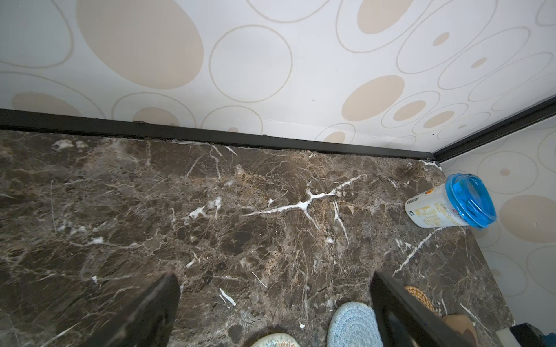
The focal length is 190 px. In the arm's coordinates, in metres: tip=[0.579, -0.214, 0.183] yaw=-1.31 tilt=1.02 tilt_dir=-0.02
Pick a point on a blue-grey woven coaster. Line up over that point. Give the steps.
Blue-grey woven coaster: at (354, 328)
Where the gripper would land: (217, 284)
Error right in the picture ≈ 0.192 m
Error up in the picture ≈ -0.050 m
Picture right, in the arm's axes = (cos(yaw), sin(yaw)) = (cos(-1.31), sin(-1.31)) = (0.258, -0.966)
Picture up, in the arm's axes = (-sin(yaw), cos(yaw)) = (0.966, 0.258)
Move = error right * picture right + error up * picture up = 0.192 * (0.258, -0.966) + (-0.050) * (0.966, 0.258) = (0.001, -0.198) m
Target = tip + move = (0.579, -0.214) + (0.001, -0.198) = (0.580, -0.412) m
Distance to move = sqrt(0.001^2 + (-0.198)^2) = 0.198 m
Lined up before the move (within 0.02 m)? 0.198 >= 0.02, so no
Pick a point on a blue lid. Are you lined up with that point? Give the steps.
Blue lid: at (466, 189)
Where the gripper would land: (217, 284)
Error right in the picture ≈ 0.376 m
Error up in the picture ≈ 0.133 m
Picture right, in the arm's axes = (cos(yaw), sin(yaw)) = (cos(-1.31), sin(-1.31)) = (0.258, -0.966)
Picture up, in the arm's axes = (-sin(yaw), cos(yaw)) = (0.966, 0.258)
Move = error right * picture right + error up * picture up = 0.376 * (0.258, -0.966) + 0.133 * (0.966, 0.258) = (0.225, -0.329) m
Target = tip + move = (0.579, -0.214) + (0.225, -0.329) = (0.804, -0.543) m
Distance to move = sqrt(0.225^2 + (-0.329)^2) = 0.399 m
Lined up (within 0.02 m)? 0.399 >= 0.02, so no
